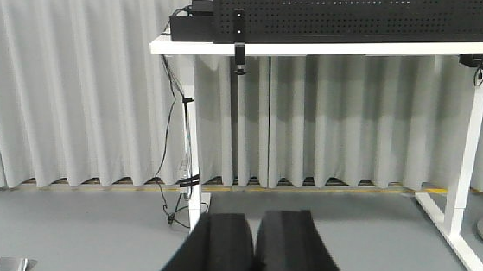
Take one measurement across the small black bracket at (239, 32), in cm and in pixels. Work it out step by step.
Physical span: about 18.0 cm
Endpoints: (239, 9), (240, 74)
Apparent span = sqrt((240 - 239)^2 + (74 - 9)^2) = 65 px
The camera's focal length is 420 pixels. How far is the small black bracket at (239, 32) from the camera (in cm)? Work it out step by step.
Distance from the camera = focal length * physical span / apparent span = 420 * 18.0 / 65 = 116.3 cm
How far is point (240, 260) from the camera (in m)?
0.095
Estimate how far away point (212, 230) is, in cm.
10.5
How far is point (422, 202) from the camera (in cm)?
201.4
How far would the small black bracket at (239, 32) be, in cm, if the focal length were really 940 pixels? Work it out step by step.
Distance from the camera = focal length * physical span / apparent span = 940 * 18.0 / 65 = 260.3 cm
